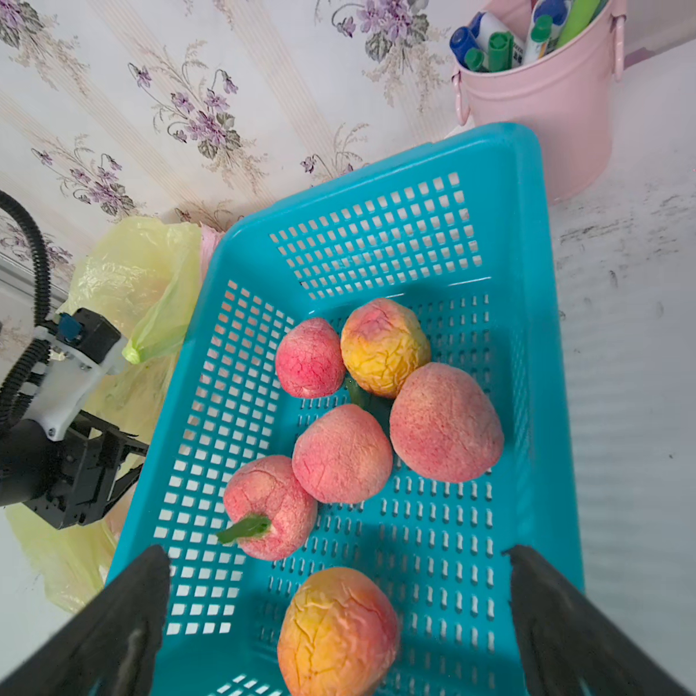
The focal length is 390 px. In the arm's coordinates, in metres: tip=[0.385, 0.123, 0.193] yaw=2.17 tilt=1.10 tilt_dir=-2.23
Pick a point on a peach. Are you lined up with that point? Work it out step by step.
Peach: at (445, 428)
Going straight down, the gripper lands at: (493, 590)
Gap right in the image ≈ 0.001 m
Gap up in the image ≈ 0.073 m
Image right, in the arm's axes = (cos(yaw), sin(yaw)) = (cos(2.17), sin(2.17)) = (-0.564, 0.826)
Image up, in the arm's axes = (-sin(yaw), cos(yaw)) = (-0.826, -0.564)
Move = gap right × image right + gap up × image up = 0.001 × (-0.564, 0.826) + 0.073 × (-0.826, -0.564) = (-0.061, -0.040) m
New position = tip + move = (0.385, 0.123) + (-0.061, -0.040) = (0.324, 0.083) m
Distance to move = √((-0.061)² + (-0.040)²) = 0.073 m
Lined up (within 0.02 m)? 0.073 ≥ 0.02, so no
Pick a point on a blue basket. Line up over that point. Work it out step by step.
Blue basket: at (426, 230)
Going straight down, the gripper lands at: (493, 590)
Gap right in the image ≈ 0.006 m (measured parallel to the ground, though from here the point appears left of the landing spot)
Gap up in the image ≈ 0.223 m
Image right, in the arm's axes = (cos(yaw), sin(yaw)) = (cos(2.17), sin(2.17)) = (-0.564, 0.826)
Image up, in the arm's axes = (-sin(yaw), cos(yaw)) = (-0.826, -0.564)
Move = gap right × image right + gap up × image up = 0.006 × (-0.564, 0.826) + 0.223 × (-0.826, -0.564) = (-0.188, -0.121) m
New position = tip + move = (0.385, 0.123) + (-0.188, -0.121) = (0.197, 0.002) m
Distance to move = √((-0.188)² + (-0.121)²) = 0.224 m
Already lined up (within 0.02 m)? 0.224 ≥ 0.02, so no
